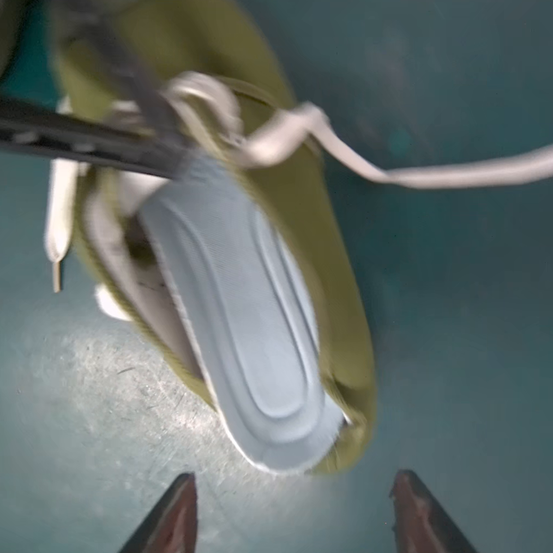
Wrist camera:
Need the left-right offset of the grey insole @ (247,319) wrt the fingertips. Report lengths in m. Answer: 0.021 m left to line up with the grey insole @ (247,319).
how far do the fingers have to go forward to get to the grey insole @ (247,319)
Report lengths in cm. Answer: Approx. 8.6 cm.
